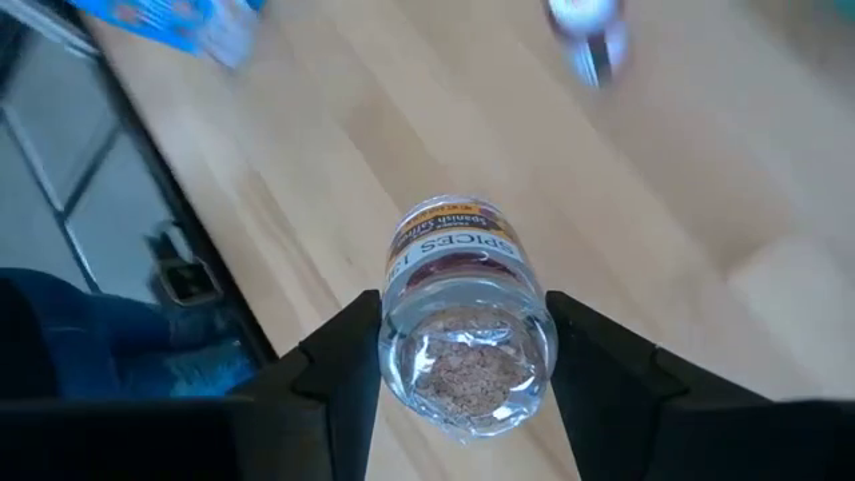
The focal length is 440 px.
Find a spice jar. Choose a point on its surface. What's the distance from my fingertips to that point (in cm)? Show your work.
Where the fingertips would meet: at (468, 311), depth ≈ 10.9 cm
Spice jar: at (468, 345), depth ≈ 8.6 cm
Forward = object depth − fingertip depth = 8.6 − 10.9 = -2.3 cm
Right of the fingertips ≈ -0.2 cm
Down from the fingertips ≈ 0.3 cm
Distance = √(forward² + right² + down²) = √((-2.3)² + (-0.2)² + 0.3²) = 2.3 cm
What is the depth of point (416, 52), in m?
0.316
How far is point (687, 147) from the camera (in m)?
0.246
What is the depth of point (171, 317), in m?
0.381
